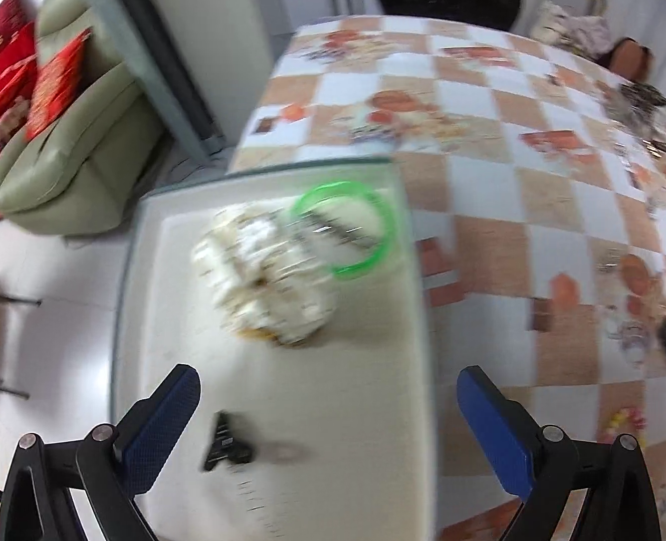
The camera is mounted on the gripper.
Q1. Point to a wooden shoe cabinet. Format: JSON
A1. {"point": null}

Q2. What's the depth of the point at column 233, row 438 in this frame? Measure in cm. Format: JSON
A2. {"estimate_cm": 16.5}

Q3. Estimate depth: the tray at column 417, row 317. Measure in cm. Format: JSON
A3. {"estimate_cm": 17.4}

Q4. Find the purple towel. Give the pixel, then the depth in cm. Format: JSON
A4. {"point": null, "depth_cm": null}

